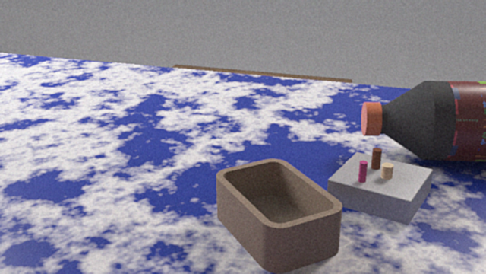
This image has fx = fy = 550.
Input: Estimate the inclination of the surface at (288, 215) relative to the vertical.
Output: 90°
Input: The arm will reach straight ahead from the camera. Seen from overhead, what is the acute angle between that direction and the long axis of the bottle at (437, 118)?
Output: 86°
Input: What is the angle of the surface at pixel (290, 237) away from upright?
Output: 0°
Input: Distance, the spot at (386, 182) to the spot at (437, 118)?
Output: 0.08 m
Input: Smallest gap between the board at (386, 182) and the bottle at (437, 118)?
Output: 0.03 m
